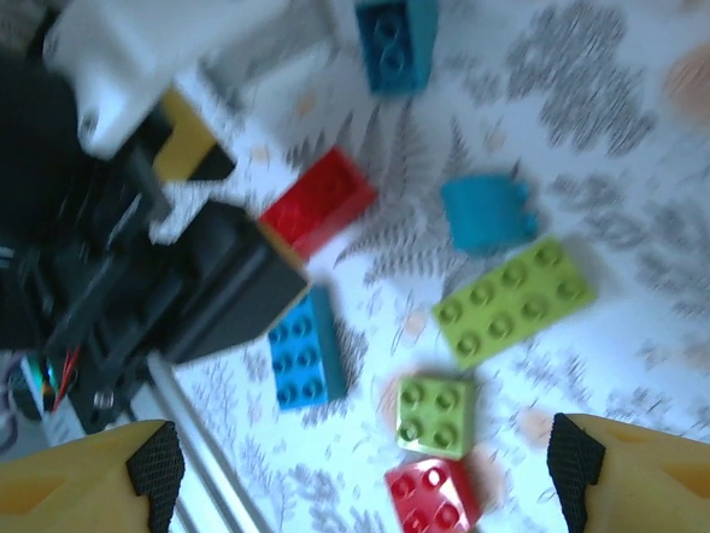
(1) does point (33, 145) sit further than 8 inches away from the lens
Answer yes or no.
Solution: No.
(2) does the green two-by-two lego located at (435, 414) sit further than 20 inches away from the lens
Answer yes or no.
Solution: No.
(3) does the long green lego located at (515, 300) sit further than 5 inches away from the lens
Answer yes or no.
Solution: Yes.
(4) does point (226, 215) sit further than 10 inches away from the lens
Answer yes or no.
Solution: No.
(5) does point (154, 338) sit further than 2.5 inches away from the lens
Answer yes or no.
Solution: Yes.
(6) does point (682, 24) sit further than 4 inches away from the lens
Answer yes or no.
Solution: Yes.
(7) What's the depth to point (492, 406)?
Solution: 8.5 inches.
